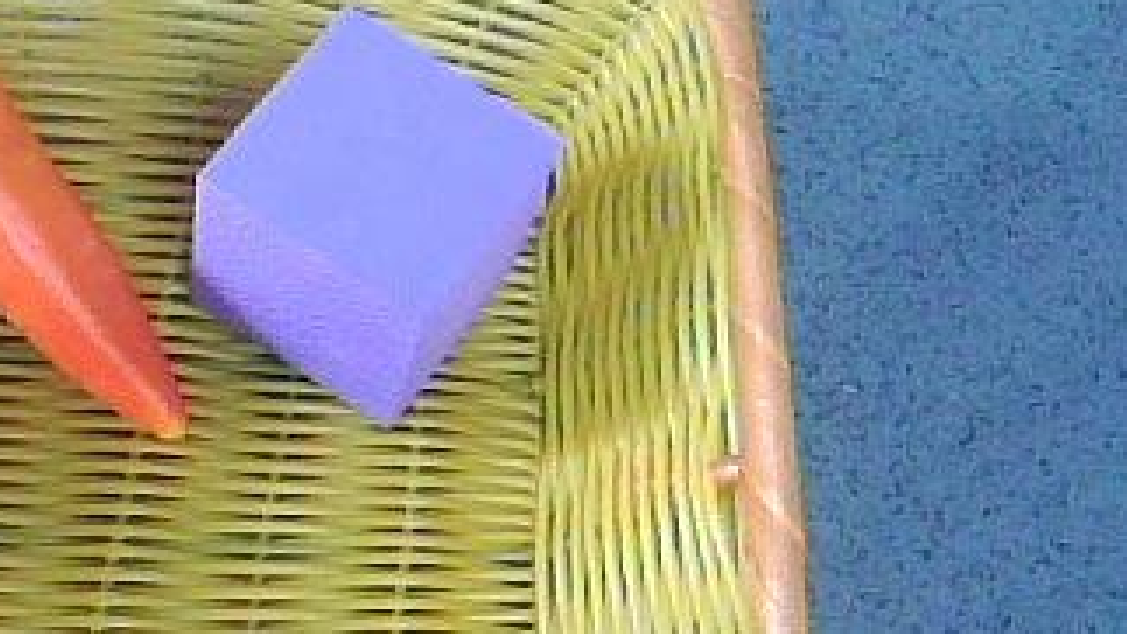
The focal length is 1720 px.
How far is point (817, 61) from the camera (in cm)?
50.5
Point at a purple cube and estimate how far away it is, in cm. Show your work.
Location: (369, 208)
Edge pixels: (269, 349), (458, 67)
Size in pixels = √((458 − 269)² + (349 − 67)²) = 339 px
True size ≈ 7.8 cm
Depth = focal length × true size ÷ size in pixels = 1720 × 7.8 ÷ 339 = 39.6 cm
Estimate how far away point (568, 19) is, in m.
0.439
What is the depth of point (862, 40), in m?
0.512
